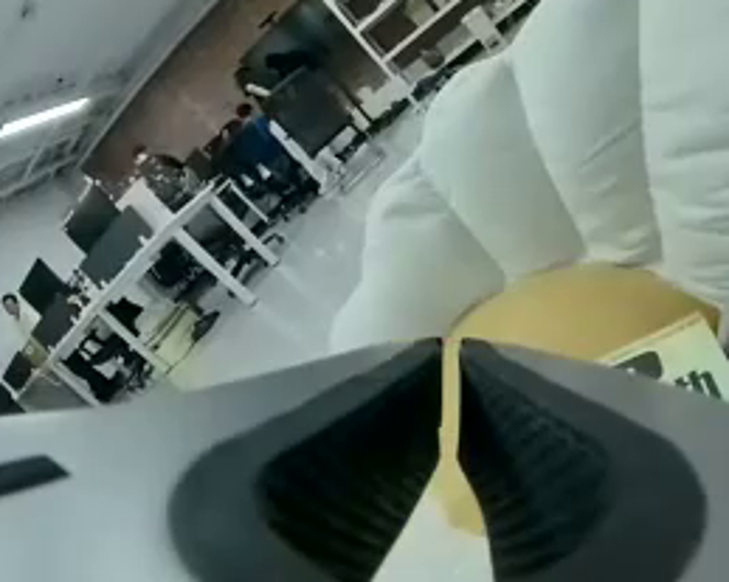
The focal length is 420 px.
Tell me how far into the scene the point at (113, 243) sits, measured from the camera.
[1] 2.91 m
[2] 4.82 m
1
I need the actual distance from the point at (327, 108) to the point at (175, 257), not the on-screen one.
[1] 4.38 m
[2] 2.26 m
2
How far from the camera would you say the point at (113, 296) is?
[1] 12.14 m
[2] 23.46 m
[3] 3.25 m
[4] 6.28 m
3
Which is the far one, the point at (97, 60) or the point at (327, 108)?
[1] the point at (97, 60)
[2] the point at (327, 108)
1
